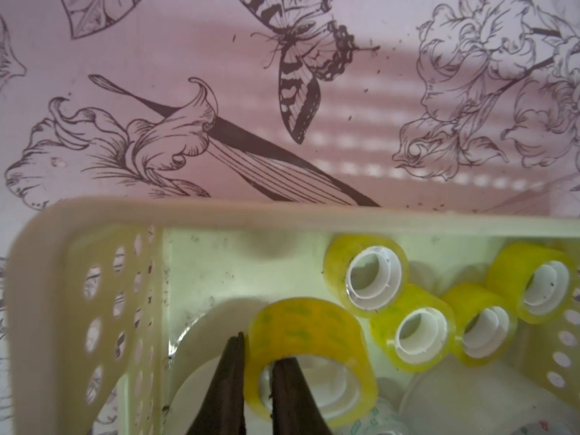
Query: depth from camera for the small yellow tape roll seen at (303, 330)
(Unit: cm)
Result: Approx. 8.1 cm.
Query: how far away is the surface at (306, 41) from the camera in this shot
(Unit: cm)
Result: Approx. 13.2 cm.
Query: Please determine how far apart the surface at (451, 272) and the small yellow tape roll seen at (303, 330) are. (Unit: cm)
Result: Approx. 15.0 cm.
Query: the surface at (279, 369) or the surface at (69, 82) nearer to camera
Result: The surface at (279, 369).
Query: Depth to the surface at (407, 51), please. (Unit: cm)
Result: Approx. 14.9 cm.
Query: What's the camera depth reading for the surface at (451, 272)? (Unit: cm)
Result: Approx. 18.6 cm.
